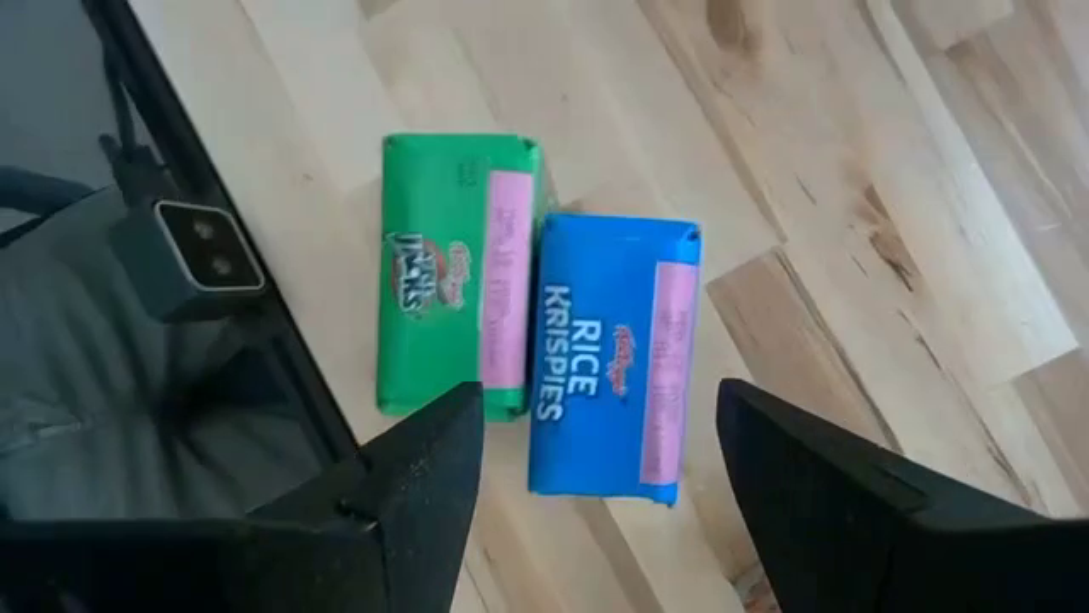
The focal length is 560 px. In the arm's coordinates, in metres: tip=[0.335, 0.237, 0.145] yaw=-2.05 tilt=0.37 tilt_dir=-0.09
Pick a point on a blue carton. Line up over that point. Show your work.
Blue carton: pixel (618, 281)
Spot straight below the gripper: (614, 381)
Offset right in the image ≈ 0.001 m
Offset up in the image ≈ 0.024 m
Image right, in the arm's axes = (cos(yaw), sin(yaw)) = (cos(-2.05), sin(-2.05)) = (-0.461, -0.887)
Image up, in the arm's axes = (-sin(yaw), cos(yaw)) = (0.887, -0.461)
Move = offset right × image right + offset up × image up = 0.001 × (-0.461, -0.887) + 0.024 × (0.887, -0.461) = (0.021, -0.012) m
Goal = tip + move = (0.335, 0.237) + (0.021, -0.012) = (0.356, 0.225) m
Length of the move = √(0.021² + (-0.012)²) = 0.024 m
Lined up already (within 0.02 m)? 0.024 ≥ 0.02, so no
